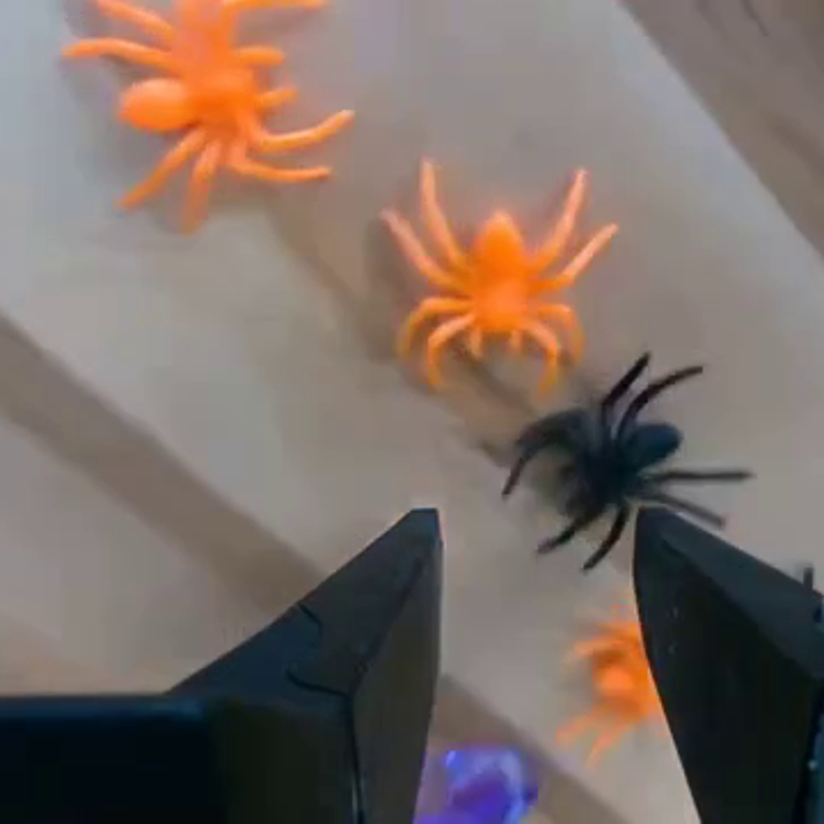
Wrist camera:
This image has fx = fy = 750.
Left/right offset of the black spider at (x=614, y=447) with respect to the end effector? 10 mm to the right, roughly.
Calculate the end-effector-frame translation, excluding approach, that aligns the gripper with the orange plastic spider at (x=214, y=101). Adjust 43 mm to the left and 60 mm up.
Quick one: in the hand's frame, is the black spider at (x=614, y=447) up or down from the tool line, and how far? 12 mm up relative to the gripper axis.
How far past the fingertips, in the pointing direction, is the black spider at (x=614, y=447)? Roughly 7 mm ahead of the tips.
